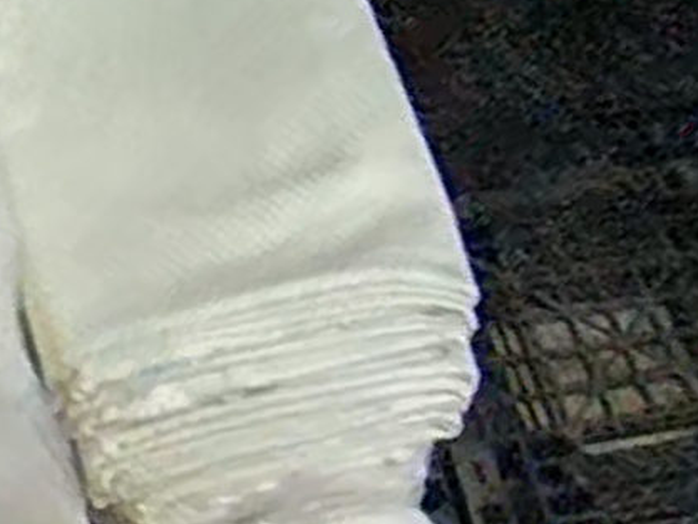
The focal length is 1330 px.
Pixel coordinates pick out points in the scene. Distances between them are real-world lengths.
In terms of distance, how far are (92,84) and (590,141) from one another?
5.163ft

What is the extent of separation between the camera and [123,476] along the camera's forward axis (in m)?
0.910

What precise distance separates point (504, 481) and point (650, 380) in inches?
14.45

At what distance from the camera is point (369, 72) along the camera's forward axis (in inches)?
38.91

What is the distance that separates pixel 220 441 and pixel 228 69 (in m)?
0.265

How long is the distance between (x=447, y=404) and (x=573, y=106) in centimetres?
147.0

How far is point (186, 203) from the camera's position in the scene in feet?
2.898

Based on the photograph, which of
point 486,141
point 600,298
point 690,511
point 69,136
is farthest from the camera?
point 486,141

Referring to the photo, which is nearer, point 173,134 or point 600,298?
point 173,134

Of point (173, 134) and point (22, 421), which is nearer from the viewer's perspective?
point (22, 421)

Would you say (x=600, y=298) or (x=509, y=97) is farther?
(x=509, y=97)

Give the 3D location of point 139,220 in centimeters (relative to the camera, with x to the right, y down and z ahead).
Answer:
(-13.6, -2.7, 86.0)

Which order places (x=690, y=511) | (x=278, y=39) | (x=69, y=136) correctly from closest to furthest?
(x=69, y=136), (x=278, y=39), (x=690, y=511)

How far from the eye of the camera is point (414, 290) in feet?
2.820

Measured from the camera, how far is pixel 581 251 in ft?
7.299

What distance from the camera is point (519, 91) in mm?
2416

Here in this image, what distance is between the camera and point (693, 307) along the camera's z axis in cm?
221.2

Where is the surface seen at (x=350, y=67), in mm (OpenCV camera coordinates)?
(1, -144, 984)

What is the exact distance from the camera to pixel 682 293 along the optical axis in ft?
7.316

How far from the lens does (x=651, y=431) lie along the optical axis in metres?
2.023

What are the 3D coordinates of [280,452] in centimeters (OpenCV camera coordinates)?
(-5.0, 13.8, 97.2)

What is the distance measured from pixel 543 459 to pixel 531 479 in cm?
5.2

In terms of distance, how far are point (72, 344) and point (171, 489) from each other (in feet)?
0.666
